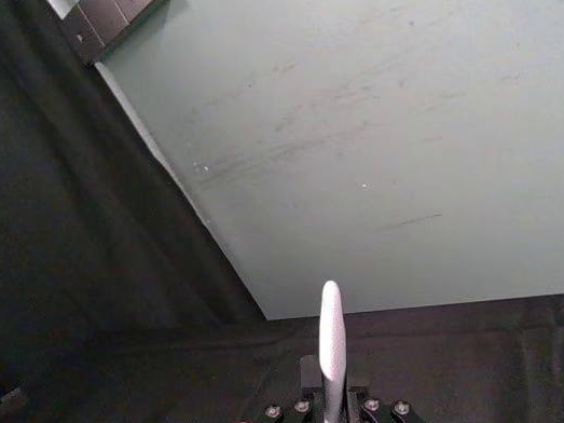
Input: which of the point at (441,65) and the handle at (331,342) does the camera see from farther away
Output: The point at (441,65) is more distant.
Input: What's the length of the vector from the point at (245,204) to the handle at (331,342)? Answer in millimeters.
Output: My estimate is 772 millimeters.
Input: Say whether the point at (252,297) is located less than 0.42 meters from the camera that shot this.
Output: Nope.
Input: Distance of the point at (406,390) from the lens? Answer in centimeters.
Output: About 35.3 centimeters.
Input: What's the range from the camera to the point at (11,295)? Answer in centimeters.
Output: 83.2 centimeters from the camera.
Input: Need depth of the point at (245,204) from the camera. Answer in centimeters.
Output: Roughly 91.4 centimeters from the viewpoint.
